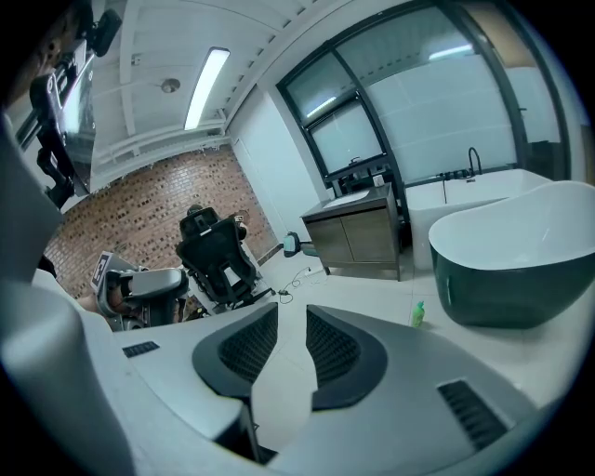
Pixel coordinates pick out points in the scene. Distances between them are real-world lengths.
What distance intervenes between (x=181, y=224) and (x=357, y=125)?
202.1cm

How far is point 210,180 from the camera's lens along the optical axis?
2080 millimetres

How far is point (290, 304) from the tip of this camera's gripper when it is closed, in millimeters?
1412

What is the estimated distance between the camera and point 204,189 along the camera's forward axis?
6.606 ft

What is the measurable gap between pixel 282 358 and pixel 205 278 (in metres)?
0.856

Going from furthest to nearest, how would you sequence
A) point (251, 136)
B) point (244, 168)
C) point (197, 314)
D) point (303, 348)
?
point (244, 168) > point (251, 136) > point (197, 314) > point (303, 348)

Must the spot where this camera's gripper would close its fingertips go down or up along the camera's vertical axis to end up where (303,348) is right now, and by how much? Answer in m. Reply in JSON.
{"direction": "down", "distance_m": 0.759}

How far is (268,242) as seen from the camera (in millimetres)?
2803

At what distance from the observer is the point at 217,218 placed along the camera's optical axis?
1.040 meters

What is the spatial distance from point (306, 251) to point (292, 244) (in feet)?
0.971

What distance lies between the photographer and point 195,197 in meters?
1.911

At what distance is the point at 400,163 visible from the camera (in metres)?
1.275

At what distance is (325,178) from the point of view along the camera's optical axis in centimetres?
186.8

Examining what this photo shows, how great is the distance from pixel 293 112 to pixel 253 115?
2.017 feet

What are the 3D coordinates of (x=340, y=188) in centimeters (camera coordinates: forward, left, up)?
(187.0, -65.1, 68.2)

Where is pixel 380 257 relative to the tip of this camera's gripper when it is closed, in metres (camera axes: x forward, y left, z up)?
(0.911, -0.698, -0.119)

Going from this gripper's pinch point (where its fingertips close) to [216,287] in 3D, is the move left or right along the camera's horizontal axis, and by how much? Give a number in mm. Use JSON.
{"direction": "left", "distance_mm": 654}

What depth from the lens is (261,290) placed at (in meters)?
1.699

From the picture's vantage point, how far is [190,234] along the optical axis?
88.1 cm

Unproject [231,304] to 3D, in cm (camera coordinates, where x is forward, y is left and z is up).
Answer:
(163.7, 81.3, -88.4)

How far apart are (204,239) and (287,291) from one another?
106.3cm

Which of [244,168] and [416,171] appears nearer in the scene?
[416,171]

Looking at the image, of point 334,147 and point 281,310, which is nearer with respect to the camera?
point 281,310

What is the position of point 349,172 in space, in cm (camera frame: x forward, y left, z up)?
(163.6, -69.6, 82.0)

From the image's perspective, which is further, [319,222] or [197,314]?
[197,314]

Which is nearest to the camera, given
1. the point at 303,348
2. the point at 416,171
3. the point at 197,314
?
the point at 303,348

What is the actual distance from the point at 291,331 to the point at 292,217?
1.700 m
